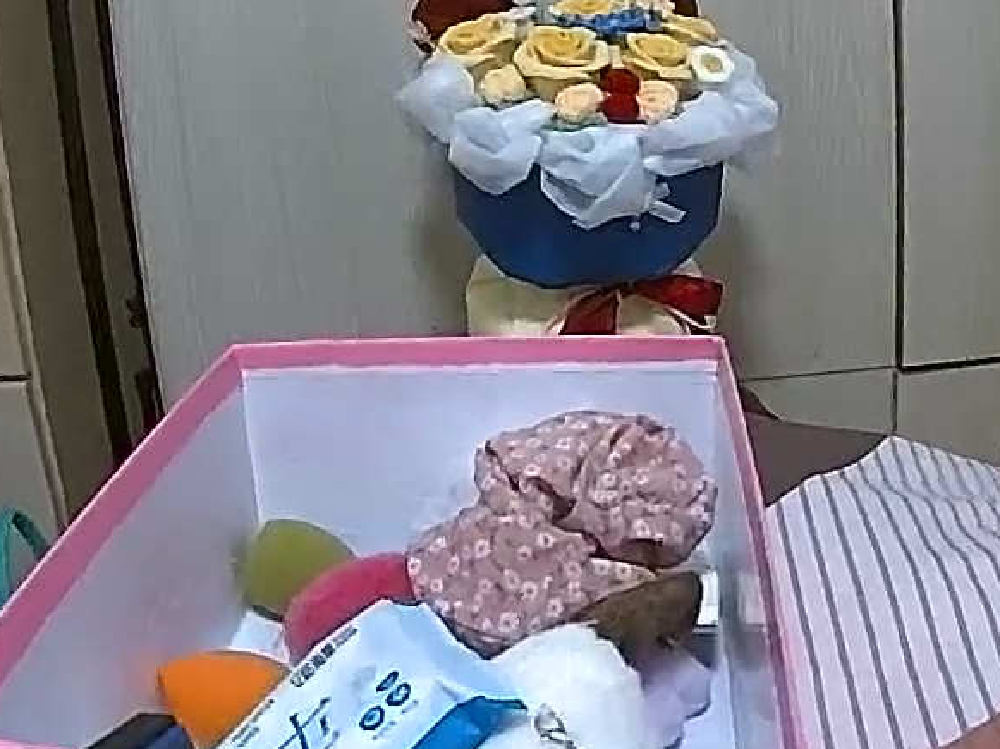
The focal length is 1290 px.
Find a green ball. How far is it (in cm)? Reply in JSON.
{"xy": [286, 559], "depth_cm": 50.8}
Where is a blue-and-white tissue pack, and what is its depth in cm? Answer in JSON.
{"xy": [377, 710], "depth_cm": 33.8}
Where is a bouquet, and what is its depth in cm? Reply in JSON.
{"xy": [591, 143], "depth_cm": 84.1}
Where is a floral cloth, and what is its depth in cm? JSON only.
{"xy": [566, 521], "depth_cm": 43.8}
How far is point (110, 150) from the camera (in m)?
1.169
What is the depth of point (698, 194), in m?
0.920
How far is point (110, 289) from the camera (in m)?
1.179
